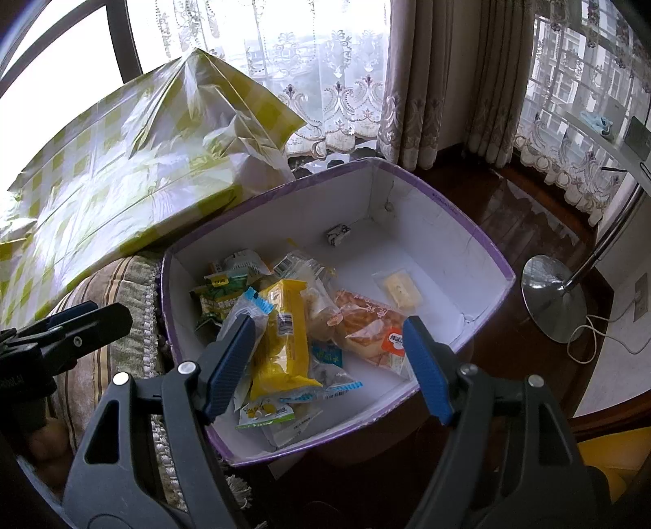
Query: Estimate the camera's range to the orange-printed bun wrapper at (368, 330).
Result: From the viewpoint of this photo, the orange-printed bun wrapper at (368, 330) is 244 mm away.
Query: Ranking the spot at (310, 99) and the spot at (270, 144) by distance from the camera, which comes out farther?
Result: In terms of distance to the camera, between the spot at (310, 99) and the spot at (270, 144) the larger belongs to the spot at (310, 99).
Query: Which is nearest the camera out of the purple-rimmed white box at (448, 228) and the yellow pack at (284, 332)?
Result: The nearer to the camera, of the purple-rimmed white box at (448, 228) and the yellow pack at (284, 332), is the yellow pack.
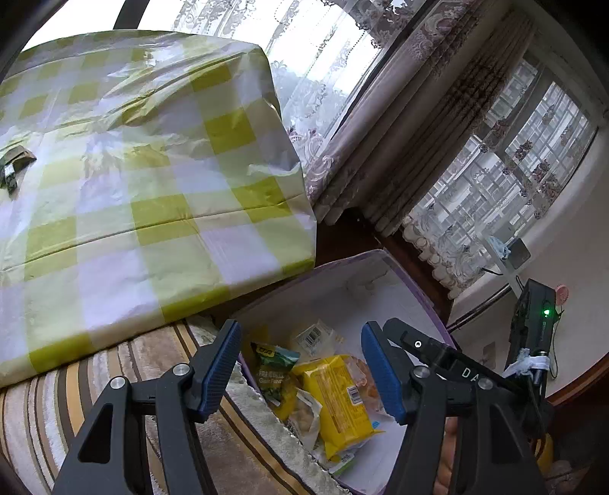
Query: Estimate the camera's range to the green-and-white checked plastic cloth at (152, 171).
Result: From the viewpoint of this photo, the green-and-white checked plastic cloth at (152, 171) is 205 mm away.
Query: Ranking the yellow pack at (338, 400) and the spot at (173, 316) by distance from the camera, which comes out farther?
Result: In terms of distance to the camera, between the yellow pack at (338, 400) and the spot at (173, 316) the larger belongs to the yellow pack at (338, 400).
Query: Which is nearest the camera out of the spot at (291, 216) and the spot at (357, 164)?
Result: The nearer to the camera, of the spot at (291, 216) and the spot at (357, 164), is the spot at (291, 216).
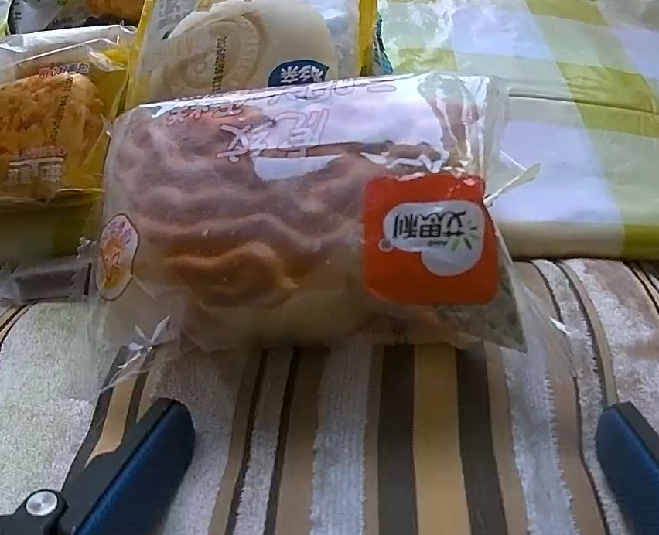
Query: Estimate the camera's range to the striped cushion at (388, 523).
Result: From the viewpoint of this photo, the striped cushion at (388, 523) is 86 mm away.
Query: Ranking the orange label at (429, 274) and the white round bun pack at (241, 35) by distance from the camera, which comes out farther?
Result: In terms of distance to the camera, between the orange label at (429, 274) and the white round bun pack at (241, 35) the larger belongs to the white round bun pack.
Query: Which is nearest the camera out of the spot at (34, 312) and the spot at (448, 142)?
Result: The nearer to the camera, of the spot at (34, 312) and the spot at (448, 142), is the spot at (448, 142).
